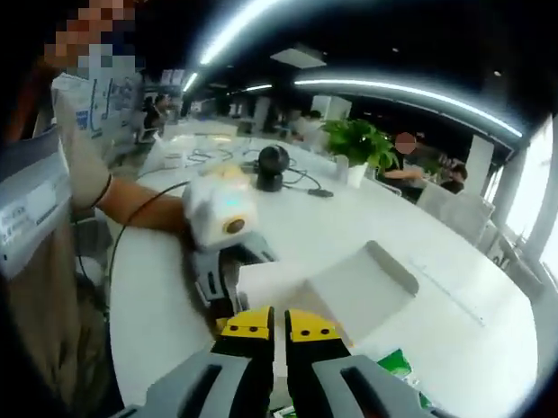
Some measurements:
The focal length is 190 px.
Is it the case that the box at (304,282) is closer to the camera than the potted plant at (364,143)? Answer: yes
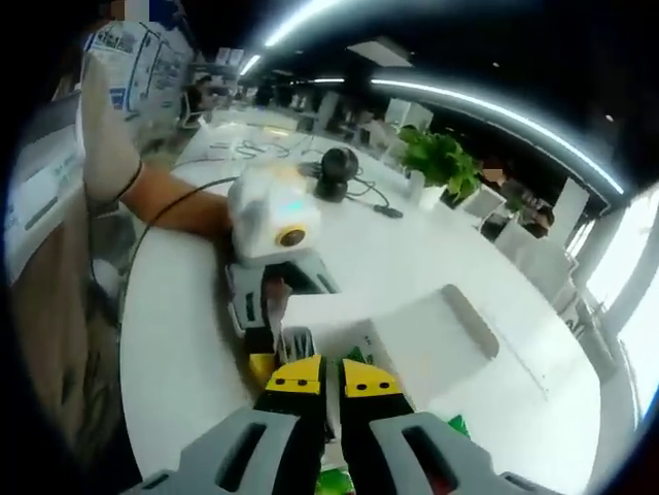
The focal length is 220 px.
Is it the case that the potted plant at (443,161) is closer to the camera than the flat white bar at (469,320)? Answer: no
